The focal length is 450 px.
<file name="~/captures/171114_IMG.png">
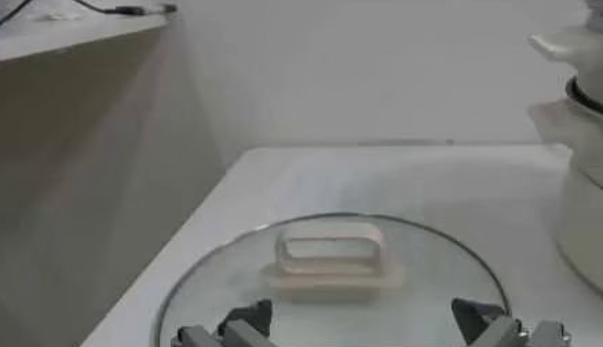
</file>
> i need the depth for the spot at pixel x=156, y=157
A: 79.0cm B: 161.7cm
A: 79.0cm
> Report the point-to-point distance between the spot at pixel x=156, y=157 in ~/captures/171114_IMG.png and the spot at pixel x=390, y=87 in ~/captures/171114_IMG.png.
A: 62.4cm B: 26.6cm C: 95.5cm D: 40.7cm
D: 40.7cm
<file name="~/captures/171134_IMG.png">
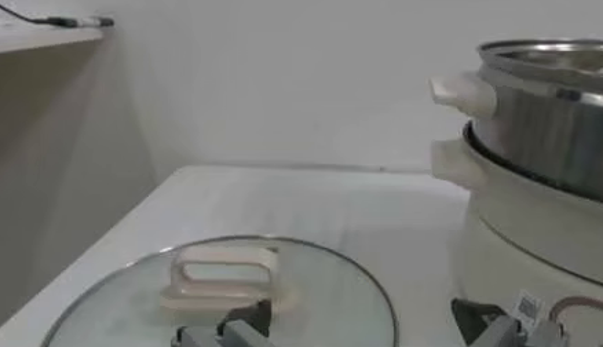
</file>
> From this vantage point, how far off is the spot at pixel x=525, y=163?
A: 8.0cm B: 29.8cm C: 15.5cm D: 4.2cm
B: 29.8cm
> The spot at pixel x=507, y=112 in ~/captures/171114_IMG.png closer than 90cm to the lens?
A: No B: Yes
B: Yes
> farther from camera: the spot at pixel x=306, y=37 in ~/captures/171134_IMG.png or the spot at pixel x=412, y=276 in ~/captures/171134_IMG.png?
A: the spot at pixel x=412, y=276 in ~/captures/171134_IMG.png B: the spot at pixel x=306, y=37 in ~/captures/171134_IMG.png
B: the spot at pixel x=306, y=37 in ~/captures/171134_IMG.png
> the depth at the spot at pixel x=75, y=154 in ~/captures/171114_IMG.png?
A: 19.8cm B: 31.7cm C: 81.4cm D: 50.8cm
C: 81.4cm
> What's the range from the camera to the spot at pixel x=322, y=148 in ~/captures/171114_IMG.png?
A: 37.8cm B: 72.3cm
B: 72.3cm
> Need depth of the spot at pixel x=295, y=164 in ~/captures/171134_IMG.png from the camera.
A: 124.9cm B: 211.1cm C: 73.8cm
C: 73.8cm
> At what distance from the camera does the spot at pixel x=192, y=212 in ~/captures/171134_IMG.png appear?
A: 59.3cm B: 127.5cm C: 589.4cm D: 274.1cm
A: 59.3cm
